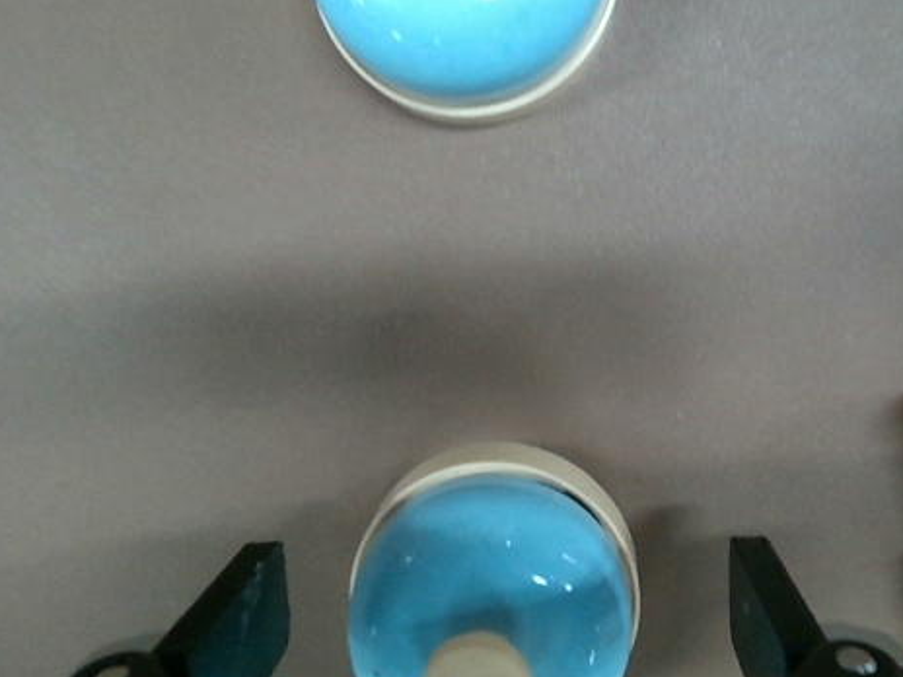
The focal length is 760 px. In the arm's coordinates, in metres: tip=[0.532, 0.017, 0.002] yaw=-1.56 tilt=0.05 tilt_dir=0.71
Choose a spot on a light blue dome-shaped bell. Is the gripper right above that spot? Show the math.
Light blue dome-shaped bell: at (495, 605)
Going straight down, the gripper lands at: (507, 553)
Gap right in the image ~ 0.000 m
Gap up in the image ~ 0.001 m
Image right, in the arm's axes = (cos(yaw), sin(yaw)) = (cos(-1.56), sin(-1.56)) = (0.011, -1.000)
Image up, in the arm's axes = (-sin(yaw), cos(yaw)) = (1.000, 0.011)
Move = gap right * image right + gap up * image up = 0.000 * (0.011, -1.000) + 0.001 * (1.000, 0.011) = (0.001, 0.000) m
Goal = tip + move = (0.532, 0.017) + (0.001, 0.000) = (0.533, 0.017) m
Distance to move = sqrt(0.001**2 + 0.000**2) = 0.001 m
Lined up (within 0.02 m)? 0.001 < 0.02, so yes
